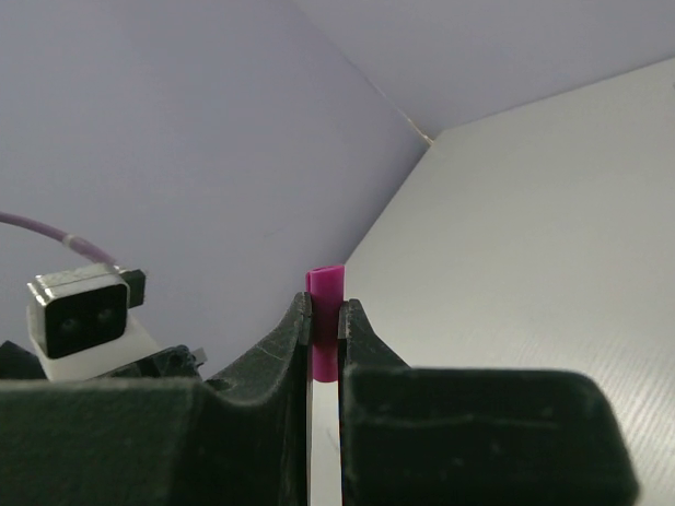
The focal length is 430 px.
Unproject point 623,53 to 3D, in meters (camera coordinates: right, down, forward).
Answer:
(0.360, -0.253, 0.526)

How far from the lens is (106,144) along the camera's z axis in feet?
2.348

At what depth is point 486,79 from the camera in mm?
705

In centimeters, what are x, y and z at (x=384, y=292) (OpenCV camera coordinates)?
(7.2, 6.0, 65.3)

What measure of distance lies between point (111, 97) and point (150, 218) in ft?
0.672

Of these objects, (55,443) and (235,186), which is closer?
(55,443)

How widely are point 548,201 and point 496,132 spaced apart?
255 mm

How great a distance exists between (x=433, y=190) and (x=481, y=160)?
9.7 centimetres

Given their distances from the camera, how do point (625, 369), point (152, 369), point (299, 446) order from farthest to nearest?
point (625, 369), point (152, 369), point (299, 446)

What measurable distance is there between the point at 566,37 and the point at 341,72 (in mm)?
439

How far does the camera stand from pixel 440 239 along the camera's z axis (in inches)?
24.58

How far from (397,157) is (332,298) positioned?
0.831 m

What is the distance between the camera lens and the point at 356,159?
0.893 metres

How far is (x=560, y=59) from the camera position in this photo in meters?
0.589

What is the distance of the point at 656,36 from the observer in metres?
0.487

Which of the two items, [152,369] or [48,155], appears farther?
[48,155]

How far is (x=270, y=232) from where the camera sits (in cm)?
83.2

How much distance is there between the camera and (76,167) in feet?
2.295

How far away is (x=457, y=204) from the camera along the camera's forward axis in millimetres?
652

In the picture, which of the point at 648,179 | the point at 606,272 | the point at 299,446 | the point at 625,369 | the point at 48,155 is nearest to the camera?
the point at 299,446

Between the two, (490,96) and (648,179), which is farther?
(490,96)

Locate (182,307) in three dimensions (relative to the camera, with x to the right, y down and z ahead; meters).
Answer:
(-0.278, 0.098, 0.778)

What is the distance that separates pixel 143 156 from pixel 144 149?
0.013 metres
